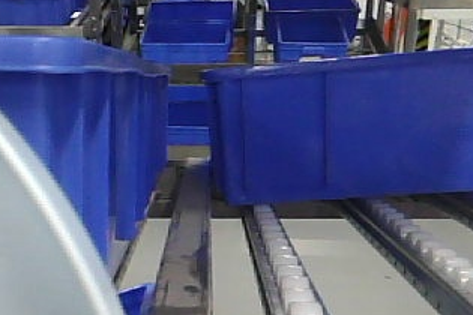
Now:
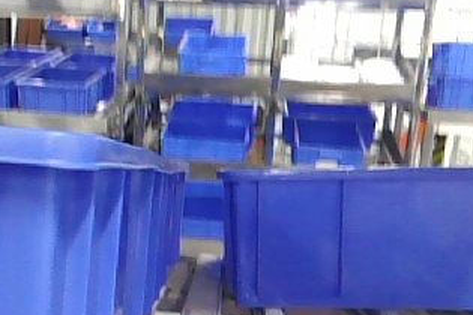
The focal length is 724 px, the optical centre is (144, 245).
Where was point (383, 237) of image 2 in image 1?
[366, 127]
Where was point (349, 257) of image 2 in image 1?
[333, 149]
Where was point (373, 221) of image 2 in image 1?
[356, 111]
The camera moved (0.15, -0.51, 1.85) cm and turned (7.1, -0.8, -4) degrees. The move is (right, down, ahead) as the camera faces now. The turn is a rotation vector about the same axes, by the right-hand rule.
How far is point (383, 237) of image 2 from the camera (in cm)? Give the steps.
In image 1: (366, 127)
Lens distortion: small
With the camera's turn undone = (366, 127) rotated by (-7.1, 0.8, 4) degrees = (379, 233)
Disparity in x = 379 - 383 = -4 px, too small to triangulate
Depth ≈ 83.9 cm
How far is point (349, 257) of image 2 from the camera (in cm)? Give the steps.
In image 1: (333, 149)
Lens distortion: small
With the camera's turn undone = (333, 149) rotated by (-7.1, 0.8, 4) degrees = (345, 253)
Disparity in x = 345 - 349 = -4 px, too small to triangulate
Depth ≈ 84.9 cm
